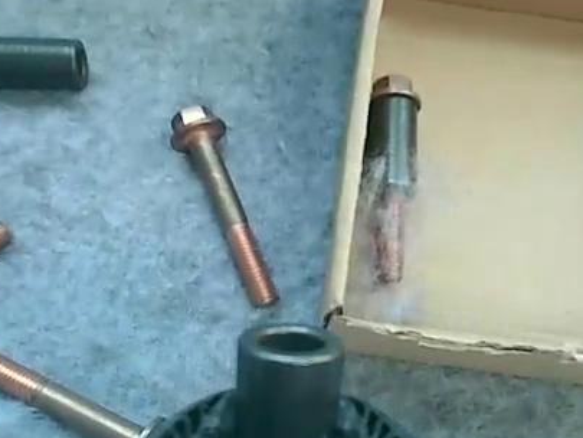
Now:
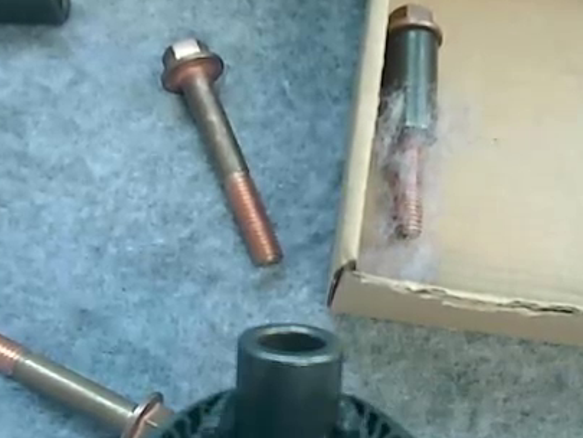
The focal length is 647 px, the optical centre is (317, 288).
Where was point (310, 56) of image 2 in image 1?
[303, 119]
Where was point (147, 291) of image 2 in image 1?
[156, 330]
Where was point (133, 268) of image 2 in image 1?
[143, 309]
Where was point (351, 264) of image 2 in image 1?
[338, 309]
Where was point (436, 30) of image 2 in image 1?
[415, 98]
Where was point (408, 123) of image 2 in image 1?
[389, 180]
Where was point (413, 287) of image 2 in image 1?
[392, 329]
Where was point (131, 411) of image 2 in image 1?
[139, 434]
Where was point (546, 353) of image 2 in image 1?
[516, 385]
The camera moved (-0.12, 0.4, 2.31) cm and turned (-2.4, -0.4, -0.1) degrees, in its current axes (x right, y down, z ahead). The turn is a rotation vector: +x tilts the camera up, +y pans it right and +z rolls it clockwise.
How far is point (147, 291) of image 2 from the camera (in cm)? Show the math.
In image 1: (156, 330)
Lens distortion: small
Corrected for the turn = (156, 330) rotated by (2.4, 0.4, 0.1) degrees = (161, 303)
Disparity in x = 161 - 147 = 14 px
Pixels from centre = 161 - 317 = -156 px
Depth = (focal length * move right - pixels from centre * move ahead) / disparity = (647 * (-0.12) - (-156) * 2.31) / 14 = (-77.64 - (-360.36)) / 14 = 282.72 / 14 = 20.2 cm
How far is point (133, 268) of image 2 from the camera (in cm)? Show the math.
In image 1: (143, 309)
Lens distortion: small
Corrected for the turn = (143, 309) rotated by (2.4, 0.4, 0.1) degrees = (148, 282)
Disparity in x = 148 - 133 = 15 px
Pixels from centre = 148 - 317 = -169 px
Depth = (focal length * move right - pixels from centre * move ahead) / disparity = (647 * (-0.12) - (-169) * 2.31) / 15 = (-77.64 - (-390.39)) / 15 = 312.75 / 15 = 20.9 cm
